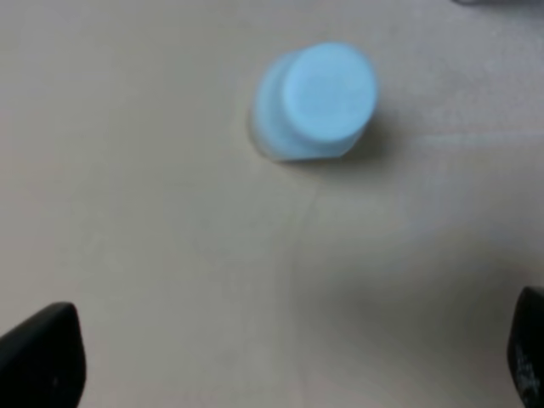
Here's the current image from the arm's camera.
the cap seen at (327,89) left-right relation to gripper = right
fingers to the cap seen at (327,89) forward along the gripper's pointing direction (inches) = 3.6
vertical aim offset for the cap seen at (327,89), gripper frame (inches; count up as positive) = 1.6
